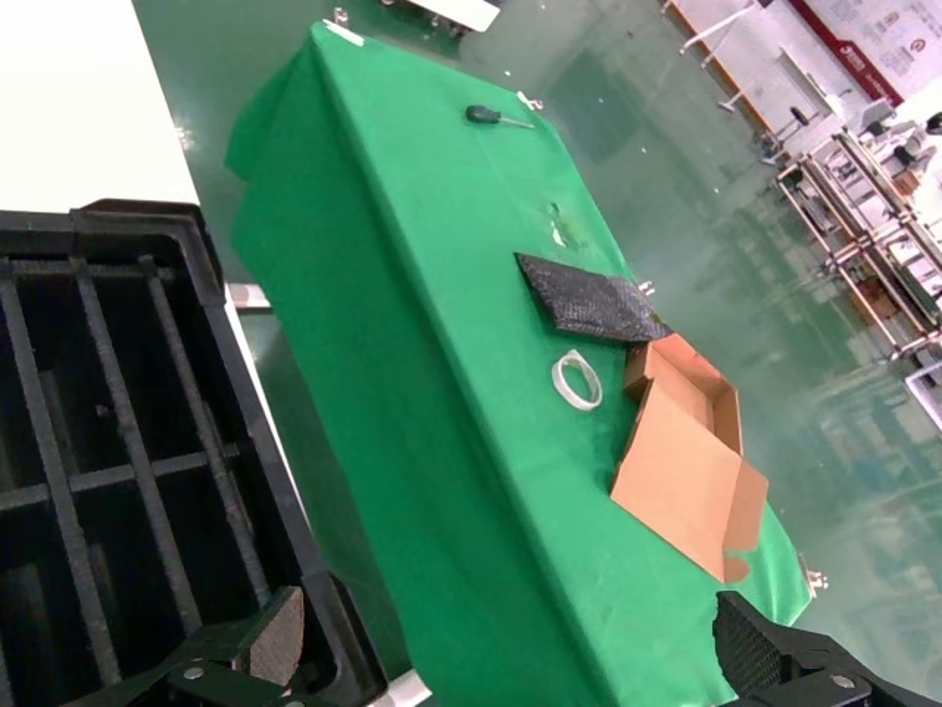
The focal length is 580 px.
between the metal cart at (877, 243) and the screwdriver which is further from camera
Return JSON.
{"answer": "metal cart"}
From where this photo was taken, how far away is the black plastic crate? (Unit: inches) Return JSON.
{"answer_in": 12.4}
